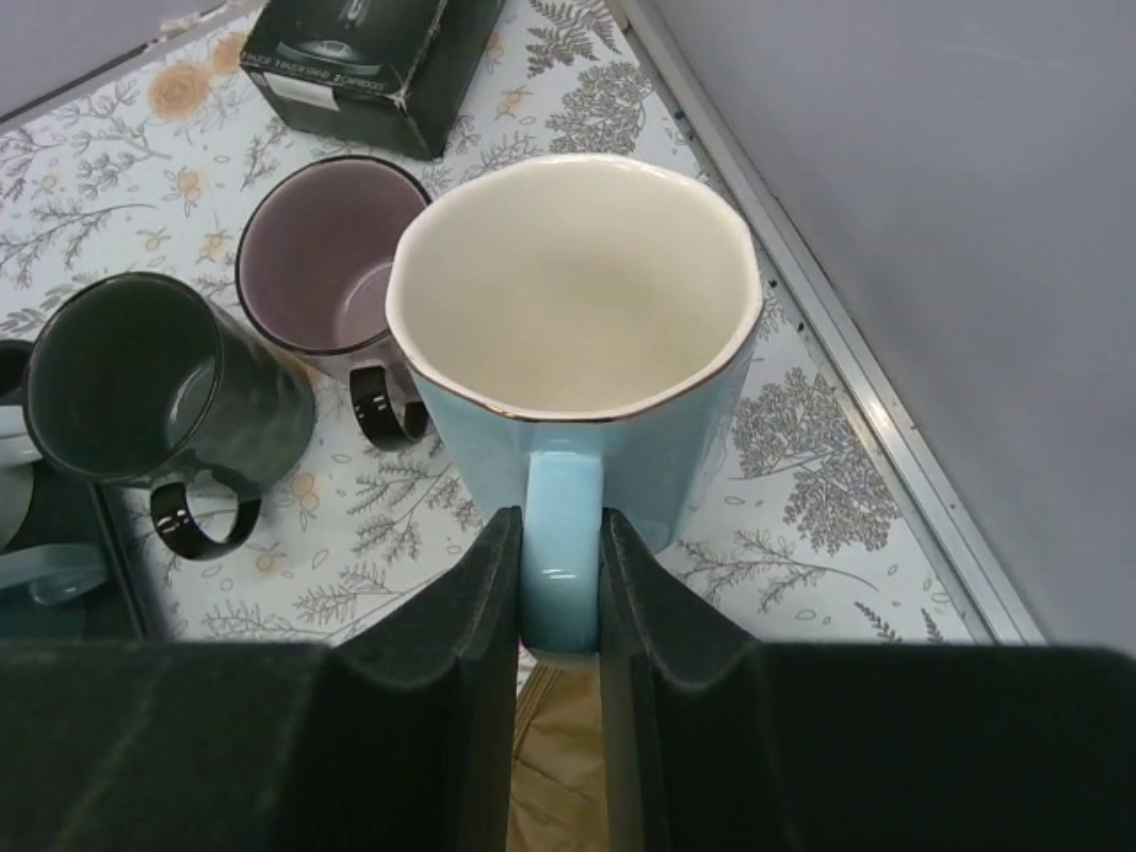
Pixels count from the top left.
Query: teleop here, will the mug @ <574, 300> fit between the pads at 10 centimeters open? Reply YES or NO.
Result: YES
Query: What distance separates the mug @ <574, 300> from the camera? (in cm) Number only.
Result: 17.7
